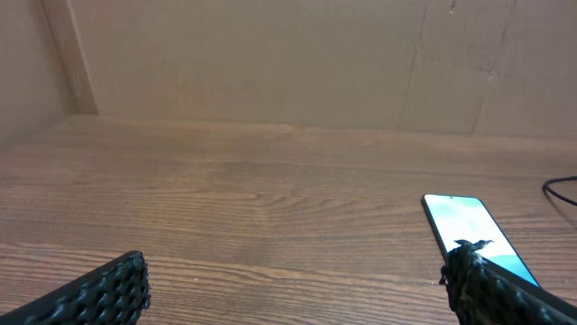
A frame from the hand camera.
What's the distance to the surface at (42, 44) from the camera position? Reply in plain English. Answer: Relative to the camera, the surface at (42, 44) sits at a depth of 59.0 cm.
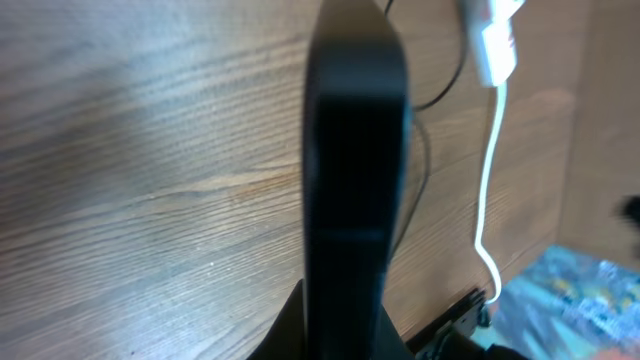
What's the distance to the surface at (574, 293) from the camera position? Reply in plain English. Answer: Relative to the camera, the surface at (574, 293) sits at a depth of 91.2 cm.
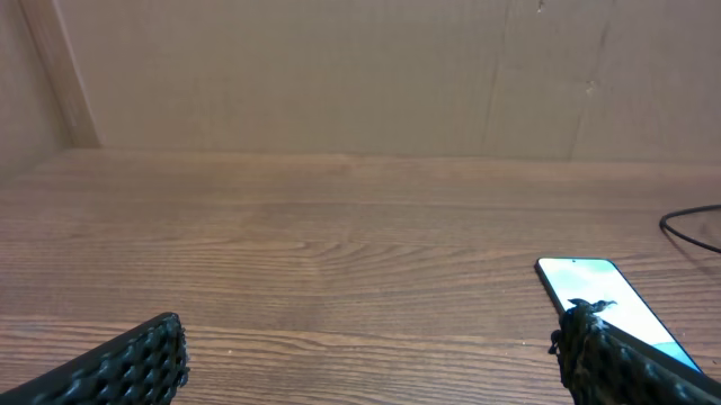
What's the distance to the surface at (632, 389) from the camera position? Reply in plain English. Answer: Relative to the camera, the surface at (632, 389) sits at a depth of 7.1 cm.
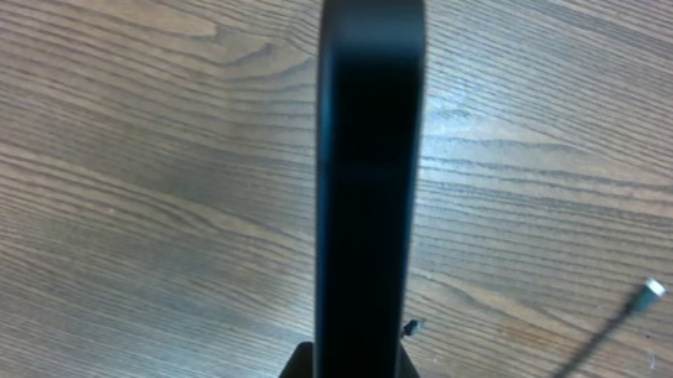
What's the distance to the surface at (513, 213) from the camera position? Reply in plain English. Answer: Relative to the camera, the surface at (513, 213) sits at a depth of 35.3 cm.
